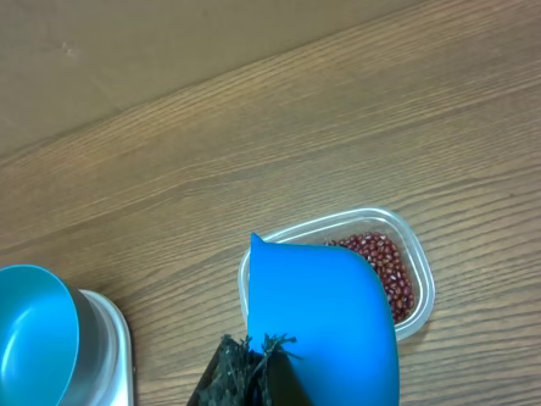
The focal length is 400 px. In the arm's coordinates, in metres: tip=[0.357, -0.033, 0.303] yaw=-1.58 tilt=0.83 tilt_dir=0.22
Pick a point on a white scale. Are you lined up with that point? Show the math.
White scale: at (111, 388)
Going straight down, the gripper lands at: (341, 371)
Offset right in the image ≈ -0.232 m
Offset up in the image ≈ -0.018 m
Image right, in the arm's axes = (cos(yaw), sin(yaw)) = (cos(-1.58), sin(-1.58)) = (-0.009, -1.000)
Image up, in the arm's axes = (-sin(yaw), cos(yaw)) = (1.000, -0.009)
Move = offset right × image right + offset up × image up = -0.232 × (-0.009, -1.000) + (-0.018) × (1.000, -0.009) = (-0.016, 0.232) m
Goal = tip + move = (0.357, -0.033) + (-0.016, 0.232) = (0.341, 0.199) m
Length of the move = √((-0.016)² + 0.232²) = 0.233 m
Lined up (within 0.02 m)? 0.233 ≥ 0.02, so no
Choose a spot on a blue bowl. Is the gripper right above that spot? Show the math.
Blue bowl: at (16, 354)
Going straight down, the gripper lands at: (341, 371)
Offset right in the image ≈ -0.345 m
Offset up in the image ≈ 0.015 m
Image right, in the arm's axes = (cos(yaw), sin(yaw)) = (cos(-1.58), sin(-1.58)) = (-0.009, -1.000)
Image up, in the arm's axes = (-sin(yaw), cos(yaw)) = (1.000, -0.009)
Move = offset right × image right + offset up × image up = -0.345 × (-0.009, -1.000) + 0.015 × (1.000, -0.009) = (0.018, 0.345) m
Goal = tip + move = (0.357, -0.033) + (0.018, 0.345) = (0.375, 0.312) m
Length of the move = √(0.018² + 0.345²) = 0.345 m
Lined up (within 0.02 m)? 0.345 ≥ 0.02, so no
